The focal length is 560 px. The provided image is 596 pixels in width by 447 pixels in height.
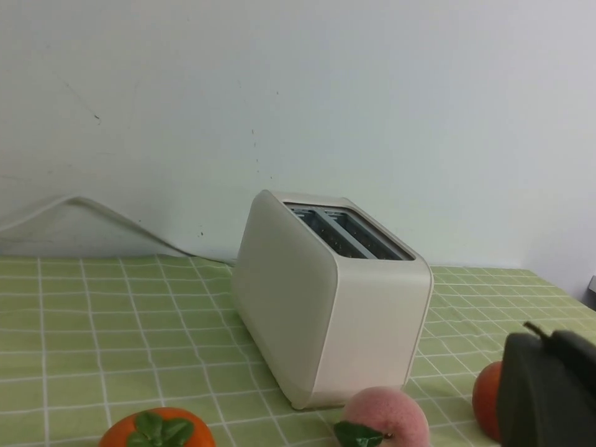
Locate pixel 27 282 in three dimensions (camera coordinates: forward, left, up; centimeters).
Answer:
(63.1, 29.6, -6.5)

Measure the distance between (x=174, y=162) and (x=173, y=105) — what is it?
0.076 metres

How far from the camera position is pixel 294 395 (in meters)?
0.519

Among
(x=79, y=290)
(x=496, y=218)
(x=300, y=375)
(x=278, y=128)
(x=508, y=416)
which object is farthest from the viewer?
(x=496, y=218)

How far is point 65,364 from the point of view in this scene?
52.0 centimetres

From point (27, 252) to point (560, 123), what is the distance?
88.3 centimetres

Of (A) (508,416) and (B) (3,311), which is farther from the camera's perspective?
(B) (3,311)

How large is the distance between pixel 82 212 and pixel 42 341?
23.8cm

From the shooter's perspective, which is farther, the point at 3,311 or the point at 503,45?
the point at 503,45

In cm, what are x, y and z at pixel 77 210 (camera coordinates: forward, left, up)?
(73.7, 28.3, 1.7)

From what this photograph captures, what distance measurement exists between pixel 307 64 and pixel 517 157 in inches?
17.70

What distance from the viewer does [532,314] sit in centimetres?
92.6

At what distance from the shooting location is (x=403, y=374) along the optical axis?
540 millimetres

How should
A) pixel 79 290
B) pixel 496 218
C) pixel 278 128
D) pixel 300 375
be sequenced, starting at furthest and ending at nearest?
pixel 496 218, pixel 278 128, pixel 79 290, pixel 300 375

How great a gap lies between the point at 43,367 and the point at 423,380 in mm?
400

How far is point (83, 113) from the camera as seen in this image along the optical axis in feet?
2.267

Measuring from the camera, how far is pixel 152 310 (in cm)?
64.0

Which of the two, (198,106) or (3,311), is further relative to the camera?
(198,106)

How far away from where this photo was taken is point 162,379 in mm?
533

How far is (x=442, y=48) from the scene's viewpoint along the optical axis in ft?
2.756

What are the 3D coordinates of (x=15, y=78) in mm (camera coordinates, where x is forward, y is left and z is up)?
(650, 316, 163)

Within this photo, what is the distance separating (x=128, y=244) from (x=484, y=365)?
1.648 ft

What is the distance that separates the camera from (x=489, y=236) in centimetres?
105.2
